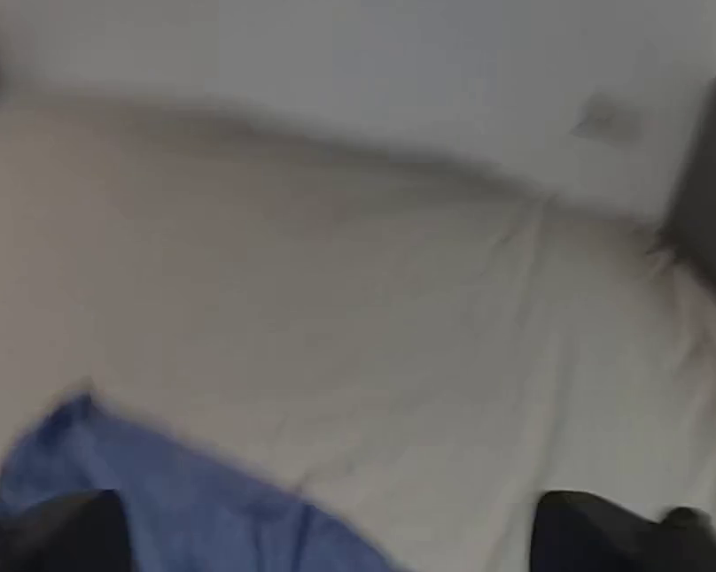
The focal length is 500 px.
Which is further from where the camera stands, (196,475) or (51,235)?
(51,235)

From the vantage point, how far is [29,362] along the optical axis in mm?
442

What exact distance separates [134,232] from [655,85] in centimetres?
126.4

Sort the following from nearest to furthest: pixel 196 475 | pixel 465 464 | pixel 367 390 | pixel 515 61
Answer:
pixel 196 475 < pixel 465 464 < pixel 367 390 < pixel 515 61

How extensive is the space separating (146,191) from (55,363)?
0.449m

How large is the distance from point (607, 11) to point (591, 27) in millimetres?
62

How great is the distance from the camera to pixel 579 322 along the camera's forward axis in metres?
0.740

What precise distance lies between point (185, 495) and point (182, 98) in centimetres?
126.6

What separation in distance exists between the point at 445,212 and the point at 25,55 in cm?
147.5

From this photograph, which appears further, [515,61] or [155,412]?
[515,61]

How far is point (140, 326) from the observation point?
1.748 ft

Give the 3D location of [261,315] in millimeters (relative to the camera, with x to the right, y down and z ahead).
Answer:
(-116, 36, 599)

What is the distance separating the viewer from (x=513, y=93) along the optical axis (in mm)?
1195

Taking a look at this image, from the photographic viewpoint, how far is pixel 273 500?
38.9cm

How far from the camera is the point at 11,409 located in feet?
1.276

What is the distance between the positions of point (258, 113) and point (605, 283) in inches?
39.19

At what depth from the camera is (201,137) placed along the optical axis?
3.651 ft

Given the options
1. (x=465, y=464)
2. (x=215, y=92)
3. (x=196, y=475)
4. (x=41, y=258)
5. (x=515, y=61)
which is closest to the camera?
(x=196, y=475)

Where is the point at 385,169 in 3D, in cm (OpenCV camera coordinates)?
(6.7, -27.3, 115.9)

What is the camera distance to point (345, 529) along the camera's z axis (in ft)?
1.243

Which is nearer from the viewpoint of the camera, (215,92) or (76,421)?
(76,421)

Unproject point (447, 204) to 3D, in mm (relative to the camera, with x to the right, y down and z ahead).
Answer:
(188, -170, 1039)

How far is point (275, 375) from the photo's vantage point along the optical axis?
20.31 inches
